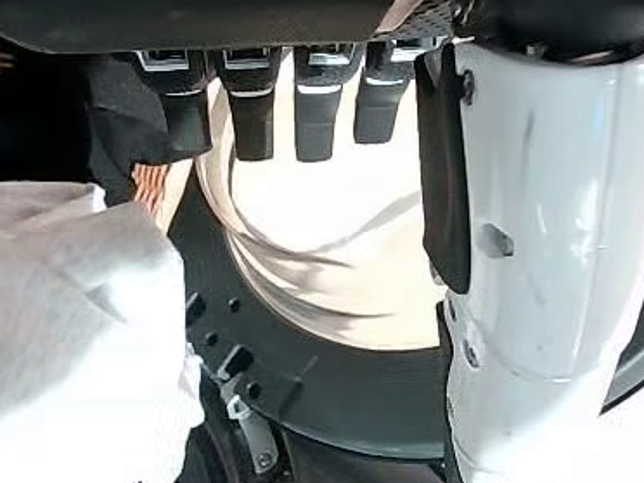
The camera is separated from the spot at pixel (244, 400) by 32.5 centimetres.
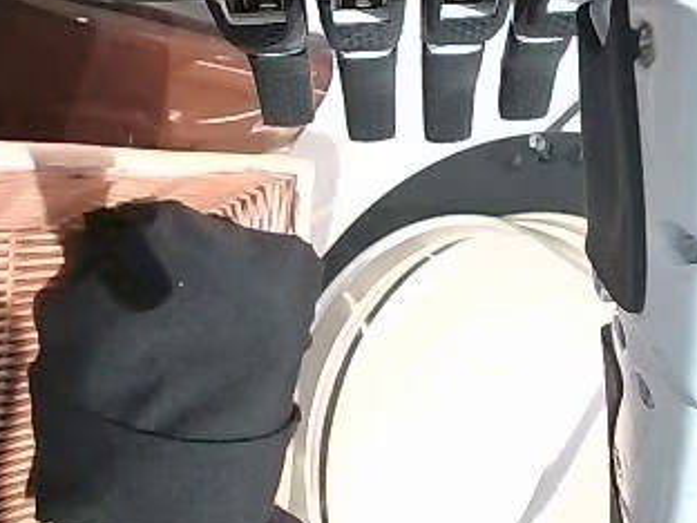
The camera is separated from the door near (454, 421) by 45.8 centimetres.
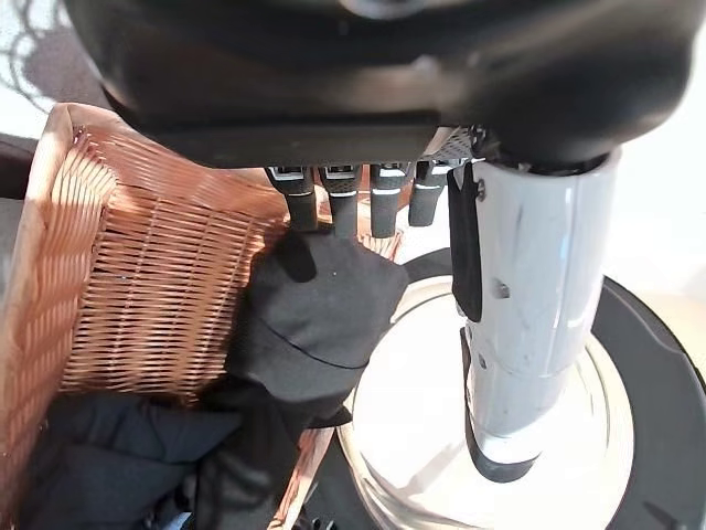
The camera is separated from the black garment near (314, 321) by 24.7 centimetres.
